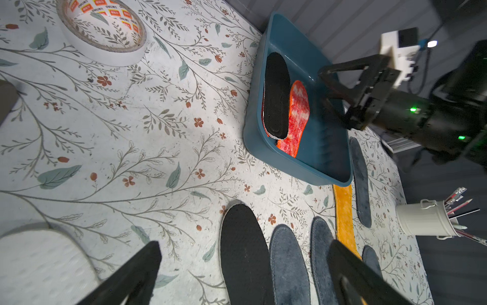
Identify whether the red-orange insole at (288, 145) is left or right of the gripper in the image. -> Right.
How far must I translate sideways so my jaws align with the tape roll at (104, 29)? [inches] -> Left 7.7 inches.
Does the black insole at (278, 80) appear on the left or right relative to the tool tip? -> Right.
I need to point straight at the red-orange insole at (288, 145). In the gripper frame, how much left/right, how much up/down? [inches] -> Right 3.7 inches and down 2.4 inches.
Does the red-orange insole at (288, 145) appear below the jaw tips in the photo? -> No.
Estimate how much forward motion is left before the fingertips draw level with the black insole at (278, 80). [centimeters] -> Approximately 34.5 centimeters.
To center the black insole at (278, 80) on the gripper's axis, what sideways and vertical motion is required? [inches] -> Right 3.1 inches and up 1.9 inches.
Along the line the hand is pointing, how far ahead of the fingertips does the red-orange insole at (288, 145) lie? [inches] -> Approximately 10.2 inches.
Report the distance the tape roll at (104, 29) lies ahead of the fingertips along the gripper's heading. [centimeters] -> Approximately 22.4 centimeters.
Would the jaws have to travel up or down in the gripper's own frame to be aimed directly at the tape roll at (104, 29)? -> Up.
